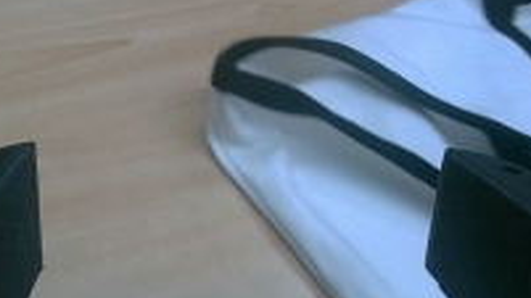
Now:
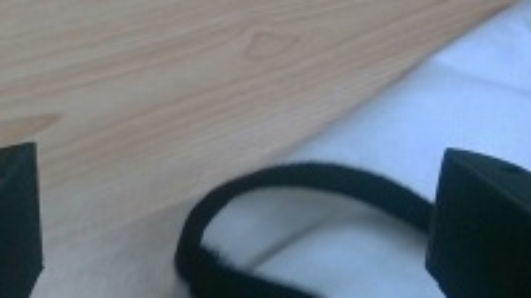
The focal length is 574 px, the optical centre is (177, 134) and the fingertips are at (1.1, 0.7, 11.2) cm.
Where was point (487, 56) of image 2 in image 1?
[427, 7]
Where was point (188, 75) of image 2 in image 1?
[217, 23]
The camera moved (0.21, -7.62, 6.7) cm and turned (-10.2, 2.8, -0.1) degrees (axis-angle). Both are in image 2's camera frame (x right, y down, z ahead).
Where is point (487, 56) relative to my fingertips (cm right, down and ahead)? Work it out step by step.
In image 1: (427, 7)
Lens distortion: small
Without the rotation = (427, 7) rotated by (10.2, -2.8, 0.1) degrees = (408, -101)
Disparity in y = -101 - 56 = -157 px
Pixels from centre = -101 - 134 = -235 px
Depth = (focal length × move down - pixels from centre × move ahead) / disparity = (574 × (-7.62) - (-235) × 6.7) / (-157) = (-4373.88 - (-1574.5)) / (-157) = -2799.38 / (-157) = 17.8 cm
Right of the camera = (x - centre x) × depth / focal length = (487 - 177) × 17.8 / 574 = 9.6 cm
Down from the camera = (y - centre y) × depth / focal length = (56 - 134) × 17.8 / 574 = -2.4 cm
From the fingertips = (right, down, depth) - fingertips = (9.6, -2.4, 17.8) - (1.1, 0.7, 11.2) = (8.5, -3.1, 6.6) cm
Is that point where the fingertips would close? no
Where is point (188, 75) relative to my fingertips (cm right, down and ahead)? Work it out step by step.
In image 1: (217, 23)
Lens distortion: small
Without the rotation = (217, 23) rotated by (10.2, -2.8, 0.1) degrees = (190, -88)
Disparity in y = -88 - 75 = -163 px
Pixels from centre = -88 - 134 = -222 px
Depth = (focal length × move down - pixels from centre × move ahead) / disparity = (574 × (-7.62) - (-222) × 6.7) / (-163) = (-4373.88 - (-1487.4)) / (-163) = -2886.48 / (-163) = 17.7 cm
Right of the camera = (x - centre x) × depth / focal length = (188 - 177) × 17.7 / 574 = 0.3 cm
Down from the camera = (y - centre y) × depth / focal length = (75 - 134) × 17.7 / 574 = -1.8 cm
From the fingertips = (right, down, depth) - fingertips = (0.3, -1.8, 17.7) - (1.1, 0.7, 11.2) = (-0.8, -2.5, 6.5) cm
Is that point where the fingertips would close? no
